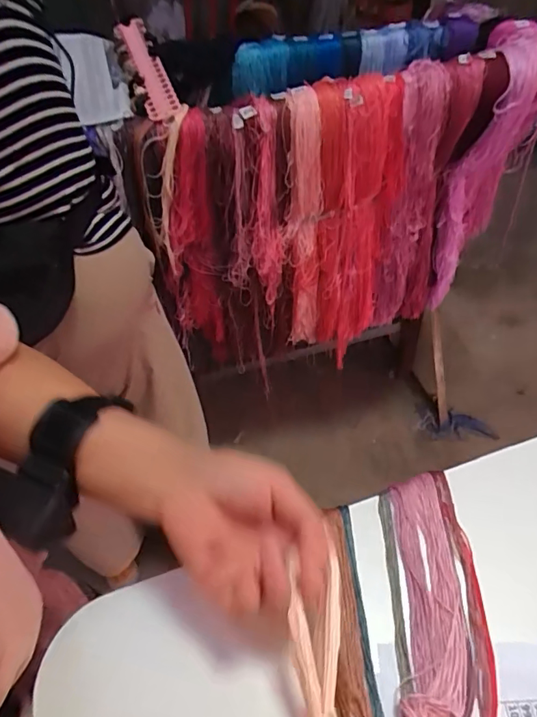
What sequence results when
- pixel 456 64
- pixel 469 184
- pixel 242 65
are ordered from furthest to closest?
pixel 469 184
pixel 242 65
pixel 456 64

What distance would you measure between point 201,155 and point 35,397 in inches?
25.84

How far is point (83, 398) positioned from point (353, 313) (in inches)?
36.30

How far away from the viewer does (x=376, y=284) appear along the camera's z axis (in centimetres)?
111.8

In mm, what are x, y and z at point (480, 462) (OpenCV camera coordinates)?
(173, 85, 396)

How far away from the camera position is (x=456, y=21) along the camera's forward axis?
1.001 meters

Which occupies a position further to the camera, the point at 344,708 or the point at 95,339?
the point at 95,339

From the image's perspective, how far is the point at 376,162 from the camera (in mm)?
924

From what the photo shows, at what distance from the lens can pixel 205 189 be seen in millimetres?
891

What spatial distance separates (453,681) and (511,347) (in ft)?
6.075

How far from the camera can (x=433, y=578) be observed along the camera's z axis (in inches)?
12.97

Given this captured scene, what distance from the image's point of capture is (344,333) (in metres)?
1.206

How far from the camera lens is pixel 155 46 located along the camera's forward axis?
0.889 meters

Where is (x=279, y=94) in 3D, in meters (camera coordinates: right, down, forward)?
(0.019, -0.457, 0.837)

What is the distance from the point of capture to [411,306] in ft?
3.880

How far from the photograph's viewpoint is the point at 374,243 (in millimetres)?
1064

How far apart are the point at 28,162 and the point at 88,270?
141mm

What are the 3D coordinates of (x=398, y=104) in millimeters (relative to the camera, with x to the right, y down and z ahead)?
(231, -451, 861)

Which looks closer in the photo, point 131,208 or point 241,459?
point 241,459

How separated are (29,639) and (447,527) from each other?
0.936ft

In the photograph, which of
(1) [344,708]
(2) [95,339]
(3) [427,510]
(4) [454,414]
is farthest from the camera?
(4) [454,414]

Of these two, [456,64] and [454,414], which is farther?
[454,414]

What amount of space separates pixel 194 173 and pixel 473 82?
546mm
